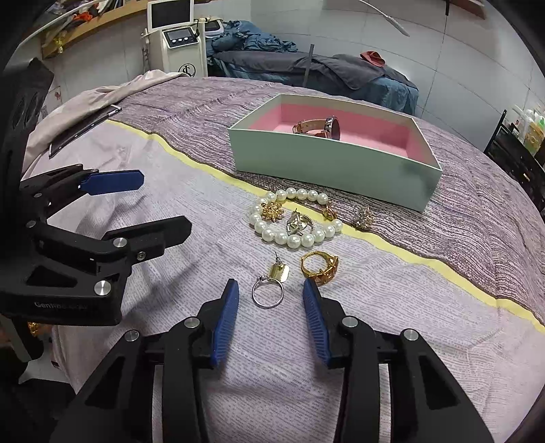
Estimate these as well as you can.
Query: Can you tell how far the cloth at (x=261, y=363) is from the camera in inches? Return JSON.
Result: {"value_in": 3.5}
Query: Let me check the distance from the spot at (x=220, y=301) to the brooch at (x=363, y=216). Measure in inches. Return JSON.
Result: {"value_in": 5.1}
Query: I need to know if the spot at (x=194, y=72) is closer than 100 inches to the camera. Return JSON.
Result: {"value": true}
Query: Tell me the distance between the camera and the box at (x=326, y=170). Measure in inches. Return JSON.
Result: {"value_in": 6.9}
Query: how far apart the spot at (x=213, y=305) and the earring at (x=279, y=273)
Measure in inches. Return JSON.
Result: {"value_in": 2.1}
